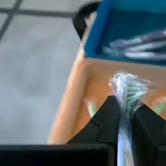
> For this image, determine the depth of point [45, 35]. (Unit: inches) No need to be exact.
Approx. 67in
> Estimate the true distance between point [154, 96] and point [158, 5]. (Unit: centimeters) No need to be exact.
Approx. 21cm
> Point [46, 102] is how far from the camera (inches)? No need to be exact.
Approx. 56in
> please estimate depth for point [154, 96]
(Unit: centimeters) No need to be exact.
Approx. 35cm
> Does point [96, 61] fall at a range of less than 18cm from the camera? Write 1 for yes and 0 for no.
0
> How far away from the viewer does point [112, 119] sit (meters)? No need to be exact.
Approx. 0.08m
